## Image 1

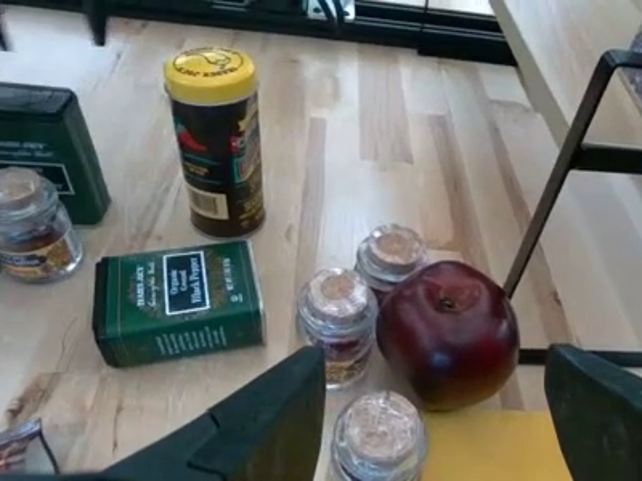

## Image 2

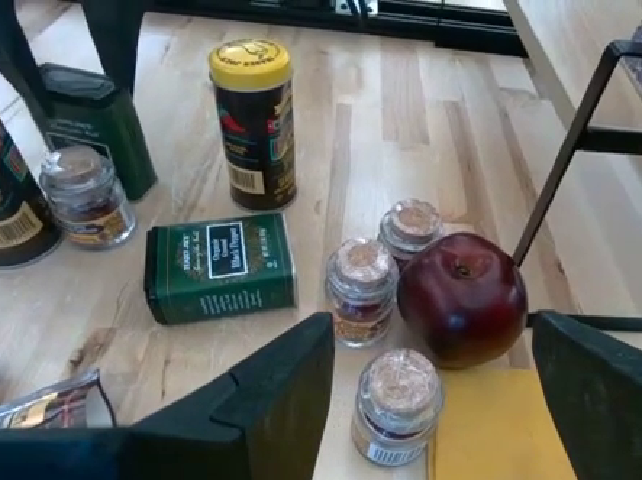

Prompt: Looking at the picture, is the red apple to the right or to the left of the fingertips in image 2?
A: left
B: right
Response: B

